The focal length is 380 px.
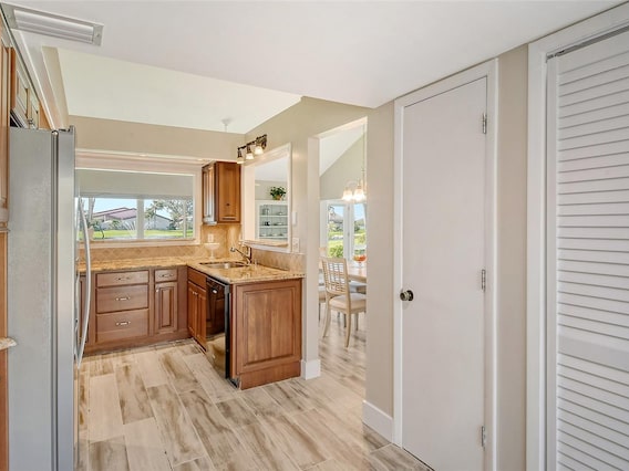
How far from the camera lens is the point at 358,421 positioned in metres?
2.66

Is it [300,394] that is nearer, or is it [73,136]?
[73,136]

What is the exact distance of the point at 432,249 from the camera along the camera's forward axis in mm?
2125

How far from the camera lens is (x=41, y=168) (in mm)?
1690

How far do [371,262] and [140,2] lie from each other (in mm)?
1904

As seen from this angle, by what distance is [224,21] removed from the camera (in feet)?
4.89

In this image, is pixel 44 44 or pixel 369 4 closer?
pixel 369 4

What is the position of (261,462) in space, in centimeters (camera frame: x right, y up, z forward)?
(-31, -133, 221)

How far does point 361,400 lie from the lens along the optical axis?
9.73ft

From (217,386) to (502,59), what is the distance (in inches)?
123

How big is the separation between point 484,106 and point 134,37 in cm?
162

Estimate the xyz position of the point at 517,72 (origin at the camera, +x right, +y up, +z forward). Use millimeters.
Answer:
(921, 739, 1685)

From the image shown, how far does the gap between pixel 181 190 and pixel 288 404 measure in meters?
3.36

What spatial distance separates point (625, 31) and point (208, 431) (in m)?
3.01

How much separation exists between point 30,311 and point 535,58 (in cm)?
244

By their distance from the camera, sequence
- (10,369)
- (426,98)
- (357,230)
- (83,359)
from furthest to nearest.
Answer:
(357,230) → (83,359) → (426,98) → (10,369)

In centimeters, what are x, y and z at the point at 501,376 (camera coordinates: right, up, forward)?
(89, -67, 177)

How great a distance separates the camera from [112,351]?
4204mm

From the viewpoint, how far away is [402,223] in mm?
2327

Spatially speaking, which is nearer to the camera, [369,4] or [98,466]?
[369,4]

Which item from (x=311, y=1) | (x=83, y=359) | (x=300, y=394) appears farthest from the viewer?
(x=83, y=359)

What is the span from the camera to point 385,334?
248 centimetres

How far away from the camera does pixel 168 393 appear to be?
314 cm
